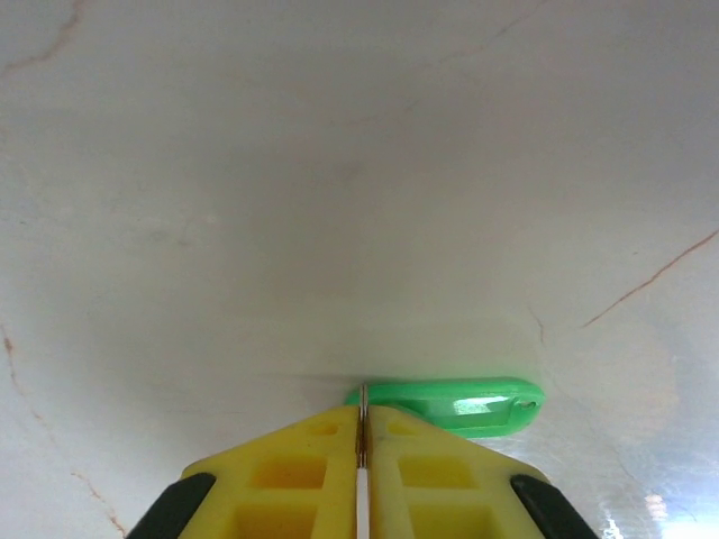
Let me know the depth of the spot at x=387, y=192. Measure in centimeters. roughly 7.6 cm
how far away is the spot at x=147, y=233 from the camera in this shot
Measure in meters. roughly 0.078 m
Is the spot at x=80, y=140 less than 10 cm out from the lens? yes
